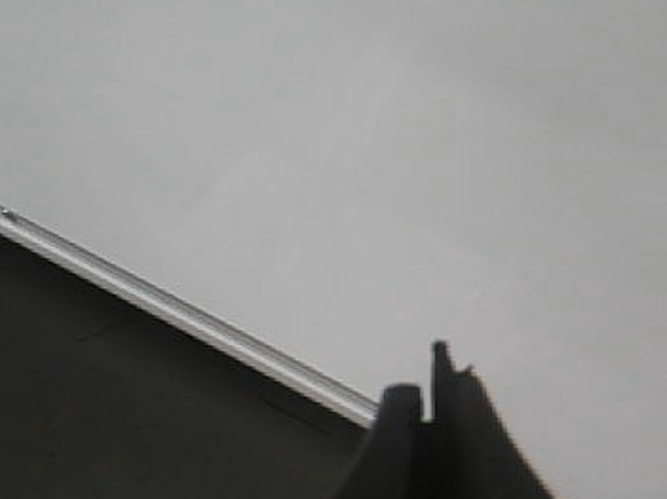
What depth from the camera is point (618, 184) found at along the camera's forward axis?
0.41 metres

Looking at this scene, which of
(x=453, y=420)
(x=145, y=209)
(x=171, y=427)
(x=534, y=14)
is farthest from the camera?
(x=171, y=427)

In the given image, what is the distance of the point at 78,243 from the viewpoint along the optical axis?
0.56 metres

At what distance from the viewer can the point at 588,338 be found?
0.44 m

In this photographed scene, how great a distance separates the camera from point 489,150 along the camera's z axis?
0.43 m

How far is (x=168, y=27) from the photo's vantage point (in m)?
0.47

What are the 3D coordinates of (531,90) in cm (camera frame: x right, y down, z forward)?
(8.8, -7.1, 40.7)

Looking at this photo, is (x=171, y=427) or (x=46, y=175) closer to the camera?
(x=46, y=175)

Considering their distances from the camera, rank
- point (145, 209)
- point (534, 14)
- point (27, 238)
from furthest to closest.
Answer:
point (27, 238) → point (145, 209) → point (534, 14)

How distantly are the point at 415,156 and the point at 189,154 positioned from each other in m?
0.13

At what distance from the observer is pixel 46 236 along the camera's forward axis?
0.56m

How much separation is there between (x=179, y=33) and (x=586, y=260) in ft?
0.75

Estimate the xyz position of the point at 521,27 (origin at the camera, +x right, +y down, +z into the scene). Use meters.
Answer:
(0.082, -0.097, 0.398)

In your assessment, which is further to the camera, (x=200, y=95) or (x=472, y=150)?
(x=200, y=95)

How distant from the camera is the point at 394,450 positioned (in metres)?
0.10

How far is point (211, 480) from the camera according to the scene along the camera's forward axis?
4.003 feet

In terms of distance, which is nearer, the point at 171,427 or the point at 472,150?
the point at 472,150

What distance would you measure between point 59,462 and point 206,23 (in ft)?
2.94

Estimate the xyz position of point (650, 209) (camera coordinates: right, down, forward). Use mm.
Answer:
(141, -17, 405)

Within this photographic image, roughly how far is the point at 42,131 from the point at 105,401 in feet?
2.59

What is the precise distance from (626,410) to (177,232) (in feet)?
0.83

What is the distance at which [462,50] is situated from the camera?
1.355ft

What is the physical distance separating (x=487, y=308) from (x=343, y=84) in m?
0.13
